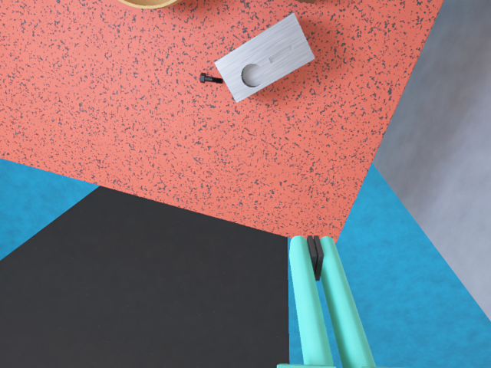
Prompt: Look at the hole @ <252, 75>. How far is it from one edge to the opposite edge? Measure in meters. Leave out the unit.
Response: 0.03

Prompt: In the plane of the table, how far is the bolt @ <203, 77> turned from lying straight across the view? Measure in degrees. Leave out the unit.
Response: 9

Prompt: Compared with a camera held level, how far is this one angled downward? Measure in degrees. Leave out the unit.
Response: 66

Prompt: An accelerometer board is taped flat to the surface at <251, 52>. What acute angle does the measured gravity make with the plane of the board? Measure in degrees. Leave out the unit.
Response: 90

